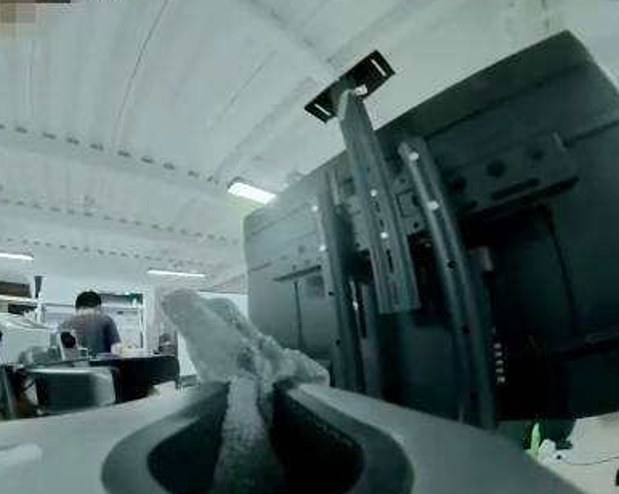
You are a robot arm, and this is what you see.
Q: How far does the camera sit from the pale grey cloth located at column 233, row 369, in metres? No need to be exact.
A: approximately 0.10 metres
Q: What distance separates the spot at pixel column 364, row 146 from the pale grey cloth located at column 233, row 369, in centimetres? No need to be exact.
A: approximately 52 centimetres
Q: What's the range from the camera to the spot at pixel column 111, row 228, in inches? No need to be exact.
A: approximately 112 inches
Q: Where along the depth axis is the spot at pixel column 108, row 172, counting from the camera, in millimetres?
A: approximately 1769 millimetres
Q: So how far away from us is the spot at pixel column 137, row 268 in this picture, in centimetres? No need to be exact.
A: approximately 422 centimetres
